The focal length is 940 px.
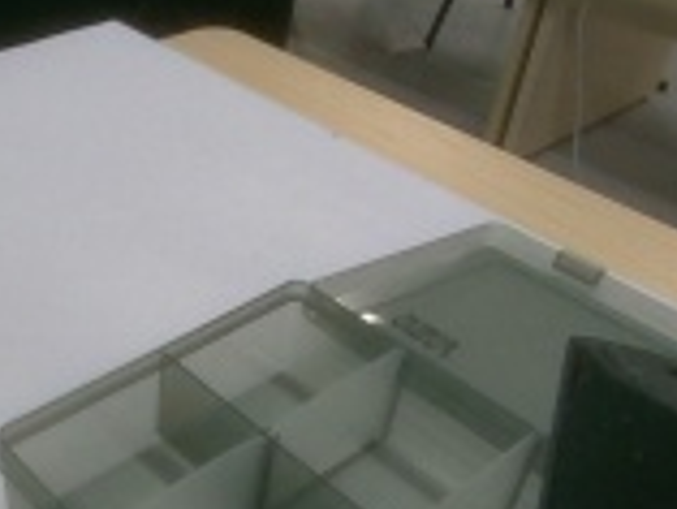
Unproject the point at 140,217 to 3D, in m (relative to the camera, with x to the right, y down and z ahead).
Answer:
(-0.092, -0.017, 0.431)

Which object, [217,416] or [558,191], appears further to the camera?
[558,191]

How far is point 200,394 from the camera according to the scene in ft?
0.945

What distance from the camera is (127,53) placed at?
1.900 ft

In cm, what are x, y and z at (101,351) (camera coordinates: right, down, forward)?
(-9.1, 3.7, 35.1)

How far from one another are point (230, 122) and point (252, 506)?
0.925 feet

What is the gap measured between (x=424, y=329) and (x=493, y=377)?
0.031 m

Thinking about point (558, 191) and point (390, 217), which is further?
point (558, 191)

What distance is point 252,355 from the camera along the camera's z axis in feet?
1.102

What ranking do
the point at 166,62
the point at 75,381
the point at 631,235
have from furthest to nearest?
the point at 166,62
the point at 631,235
the point at 75,381

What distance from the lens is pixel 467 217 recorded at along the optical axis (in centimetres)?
47.5

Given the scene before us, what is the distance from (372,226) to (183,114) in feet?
0.450

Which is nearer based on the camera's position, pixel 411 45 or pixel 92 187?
pixel 92 187

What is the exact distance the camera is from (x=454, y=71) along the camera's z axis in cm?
228.6

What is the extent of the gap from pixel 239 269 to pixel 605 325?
148 mm

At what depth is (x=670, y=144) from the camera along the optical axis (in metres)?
2.039

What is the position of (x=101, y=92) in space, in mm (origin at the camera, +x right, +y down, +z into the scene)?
(-136, -94, 531)

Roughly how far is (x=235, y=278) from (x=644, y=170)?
1643mm

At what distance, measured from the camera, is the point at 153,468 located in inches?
11.99

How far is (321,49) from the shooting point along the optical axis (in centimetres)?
230.7

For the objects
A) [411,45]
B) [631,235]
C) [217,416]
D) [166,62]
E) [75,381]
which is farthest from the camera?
[411,45]

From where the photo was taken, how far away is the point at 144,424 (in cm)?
30.5

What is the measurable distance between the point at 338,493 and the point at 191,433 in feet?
0.200
